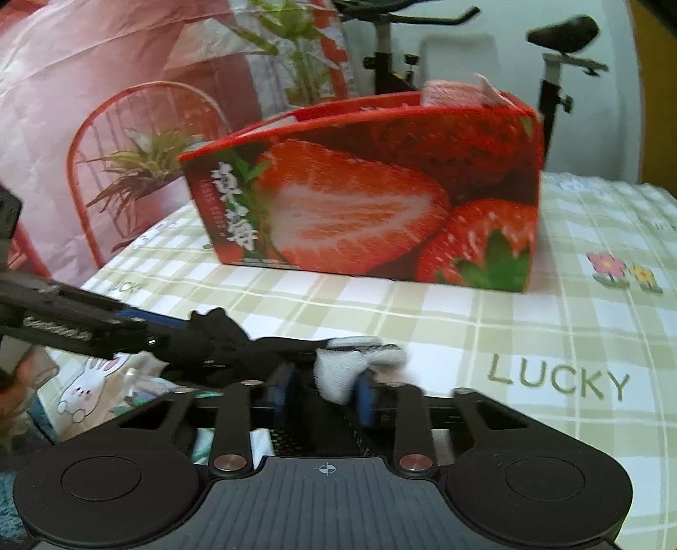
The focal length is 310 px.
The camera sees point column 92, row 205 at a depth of 51cm.
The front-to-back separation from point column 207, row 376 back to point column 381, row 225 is 3cm.
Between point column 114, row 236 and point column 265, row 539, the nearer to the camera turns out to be point column 265, row 539.
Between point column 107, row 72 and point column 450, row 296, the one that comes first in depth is point column 450, row 296.
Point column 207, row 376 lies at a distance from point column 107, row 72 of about 69cm.
